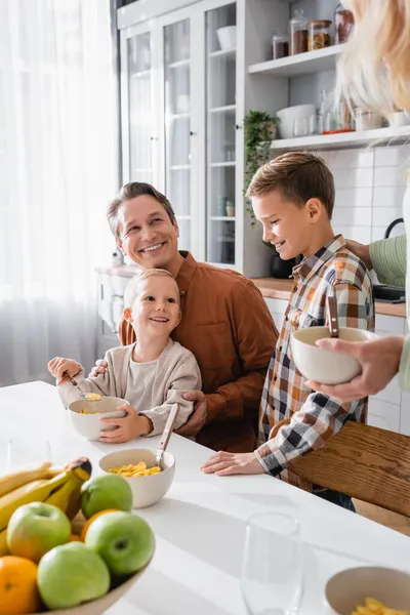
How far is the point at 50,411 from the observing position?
5.39ft

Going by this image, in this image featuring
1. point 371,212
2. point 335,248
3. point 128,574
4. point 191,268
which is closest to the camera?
point 128,574

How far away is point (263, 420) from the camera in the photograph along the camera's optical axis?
1.60 metres

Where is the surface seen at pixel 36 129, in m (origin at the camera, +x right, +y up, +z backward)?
(-1.04, 1.10, -3.94)

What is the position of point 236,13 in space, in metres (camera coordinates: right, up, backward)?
(0.17, 1.57, -3.43)

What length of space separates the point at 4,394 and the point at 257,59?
2427 millimetres

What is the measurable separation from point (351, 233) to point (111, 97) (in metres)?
1.91

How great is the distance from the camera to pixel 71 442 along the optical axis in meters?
1.41

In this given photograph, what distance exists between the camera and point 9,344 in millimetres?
3990

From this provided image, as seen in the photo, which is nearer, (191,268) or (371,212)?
(191,268)

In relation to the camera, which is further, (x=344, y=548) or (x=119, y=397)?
(x=119, y=397)

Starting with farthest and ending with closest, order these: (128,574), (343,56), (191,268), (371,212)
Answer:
(371,212) → (191,268) → (343,56) → (128,574)

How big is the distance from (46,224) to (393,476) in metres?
3.28

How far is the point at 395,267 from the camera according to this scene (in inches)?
59.3

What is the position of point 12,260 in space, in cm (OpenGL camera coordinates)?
(-119, 29, -395)

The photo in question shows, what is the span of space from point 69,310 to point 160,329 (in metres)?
2.69

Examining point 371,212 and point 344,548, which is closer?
point 344,548

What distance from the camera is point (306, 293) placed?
146cm

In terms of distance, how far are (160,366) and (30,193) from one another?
2.67 m

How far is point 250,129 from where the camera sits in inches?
134

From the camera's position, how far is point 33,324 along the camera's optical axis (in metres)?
4.06

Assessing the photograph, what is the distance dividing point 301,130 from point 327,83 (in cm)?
35

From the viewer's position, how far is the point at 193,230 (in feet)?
12.7
